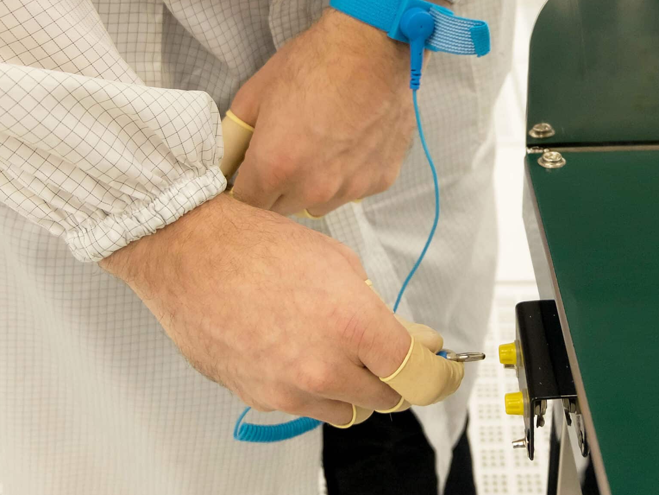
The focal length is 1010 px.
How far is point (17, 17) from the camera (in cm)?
44.5
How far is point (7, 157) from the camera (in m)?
0.443
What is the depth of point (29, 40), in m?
0.449
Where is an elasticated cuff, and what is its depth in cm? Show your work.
Location: (144, 216)
Edges: (72, 252), (224, 177)
Size in pixels = √((224 − 72)² + (252 − 177)²) = 169 px
Actual size ≈ 7.8 cm
Depth = focal length × actual size / size in pixels = 1010 × 7.8 / 169 = 46.6 cm
